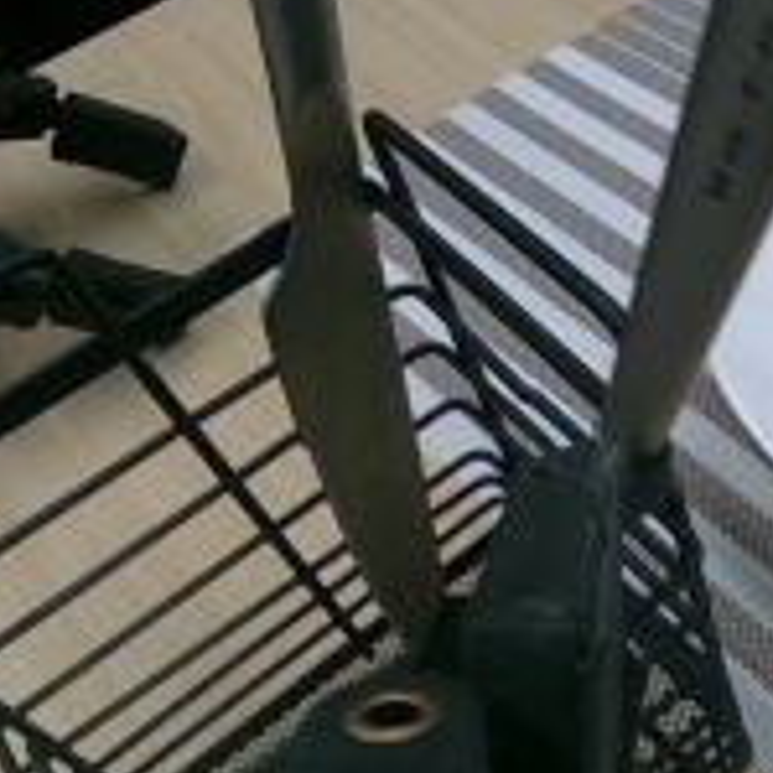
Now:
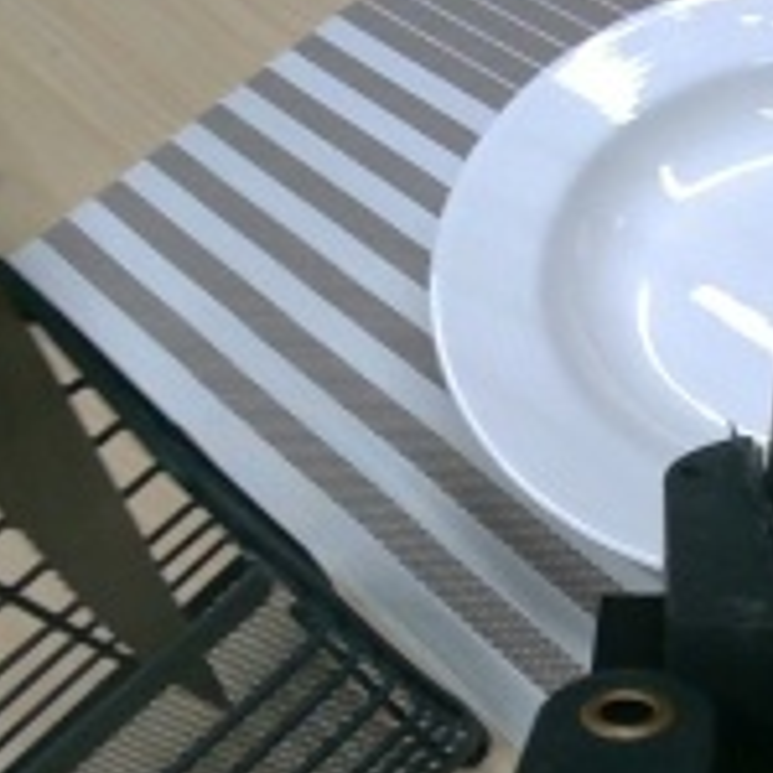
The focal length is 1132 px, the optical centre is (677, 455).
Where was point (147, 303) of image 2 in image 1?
hidden
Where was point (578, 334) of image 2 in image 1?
out of view
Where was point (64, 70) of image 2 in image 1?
hidden
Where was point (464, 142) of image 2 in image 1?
hidden
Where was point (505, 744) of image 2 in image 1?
out of view
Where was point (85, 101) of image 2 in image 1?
hidden
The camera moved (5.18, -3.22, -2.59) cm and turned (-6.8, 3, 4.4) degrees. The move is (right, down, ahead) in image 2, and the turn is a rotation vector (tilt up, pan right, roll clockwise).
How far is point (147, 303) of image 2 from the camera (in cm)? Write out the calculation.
Match in image 1: hidden, so can't triangulate
Estimated depth ≈ 36.7 cm
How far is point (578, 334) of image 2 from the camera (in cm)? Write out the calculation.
Match in image 1: out of view, so can't triangulate
Estimated depth ≈ 31.5 cm
